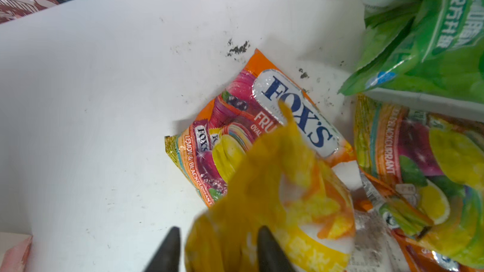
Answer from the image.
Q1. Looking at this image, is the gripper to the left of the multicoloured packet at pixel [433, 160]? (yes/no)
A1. yes

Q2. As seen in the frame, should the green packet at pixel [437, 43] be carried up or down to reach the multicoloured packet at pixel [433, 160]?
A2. down

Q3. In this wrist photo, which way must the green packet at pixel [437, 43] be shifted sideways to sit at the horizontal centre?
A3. left

